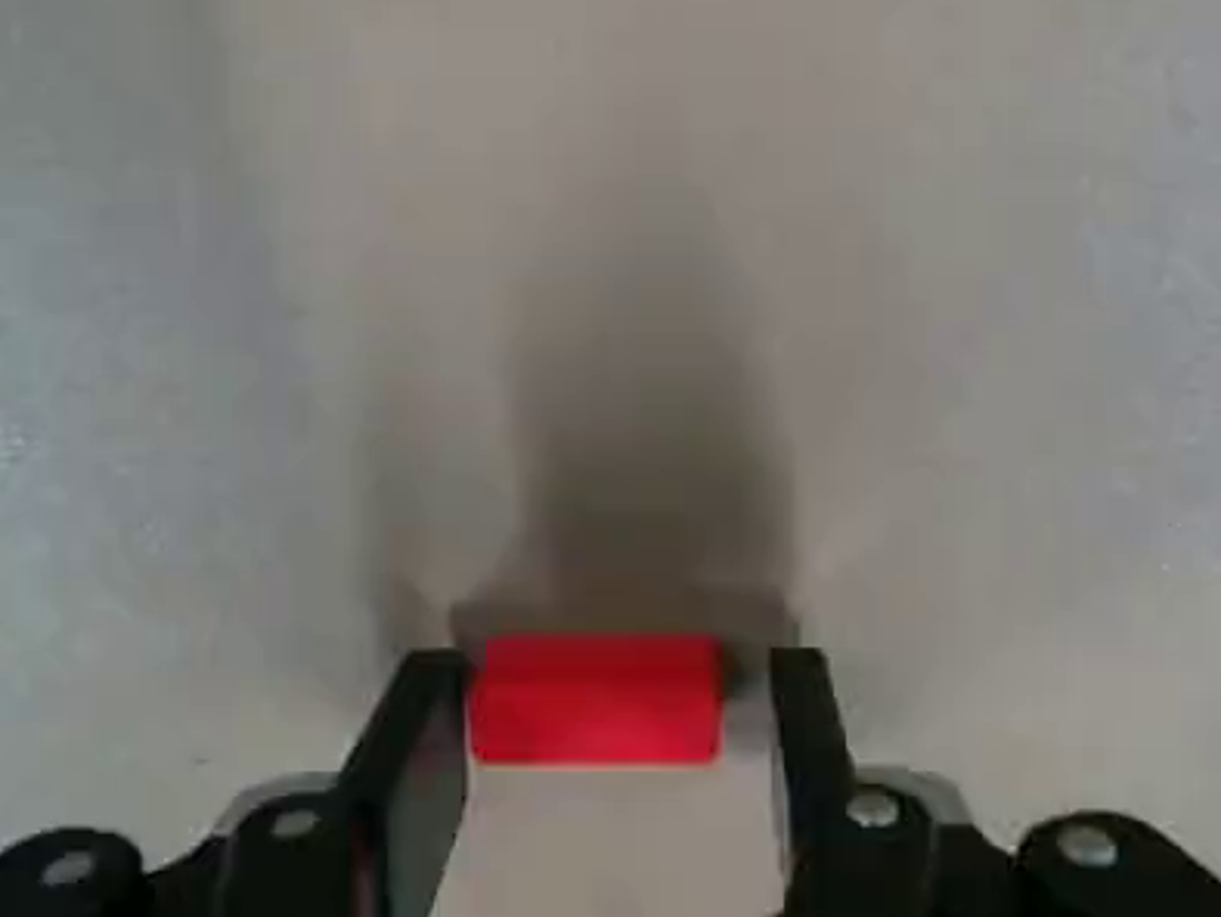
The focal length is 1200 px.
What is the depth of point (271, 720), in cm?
16.3
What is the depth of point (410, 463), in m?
0.153
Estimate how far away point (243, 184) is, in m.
0.145
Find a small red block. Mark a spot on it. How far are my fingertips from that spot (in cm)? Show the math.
Where the fingertips would meet: at (623, 701), depth ≈ 15.6 cm
Small red block: at (556, 701), depth ≈ 14.9 cm
Forward = object depth − fingertip depth = 14.9 − 15.6 = -0.7 cm
Right of the fingertips ≈ -0.8 cm
Down from the fingertips ≈ -0.2 cm
Distance = √(forward² + right² + down²) = √((-0.7)² + (-0.8)² + (-0.2)²) = 1.1 cm
